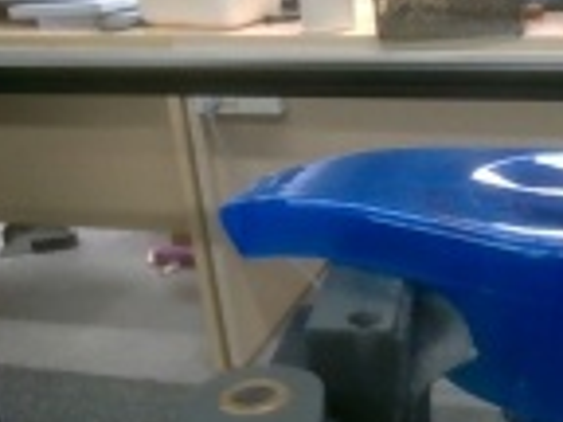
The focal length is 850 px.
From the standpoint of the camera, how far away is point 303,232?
3.80 inches

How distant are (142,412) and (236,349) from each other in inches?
8.73

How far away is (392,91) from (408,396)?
102.3cm

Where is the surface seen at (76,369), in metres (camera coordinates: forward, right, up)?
(2.056, -0.438, -0.353)

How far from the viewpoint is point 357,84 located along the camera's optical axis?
1.103 meters

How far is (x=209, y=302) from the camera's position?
6.167 feet

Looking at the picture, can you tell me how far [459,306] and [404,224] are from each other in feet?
0.033

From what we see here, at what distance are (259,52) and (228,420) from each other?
1076mm

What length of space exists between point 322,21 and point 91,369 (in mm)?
984

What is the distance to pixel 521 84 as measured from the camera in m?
0.998

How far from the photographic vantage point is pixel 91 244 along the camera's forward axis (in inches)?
105.91

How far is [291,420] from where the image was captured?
7.1cm

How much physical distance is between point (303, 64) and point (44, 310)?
1.465 metres

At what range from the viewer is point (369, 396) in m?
0.077

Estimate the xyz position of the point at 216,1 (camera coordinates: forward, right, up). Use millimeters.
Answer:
(1619, -108, 384)

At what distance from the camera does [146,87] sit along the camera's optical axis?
3.802 ft

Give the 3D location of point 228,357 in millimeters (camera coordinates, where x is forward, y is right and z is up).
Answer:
(1915, -101, -316)

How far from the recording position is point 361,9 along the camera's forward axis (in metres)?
1.566
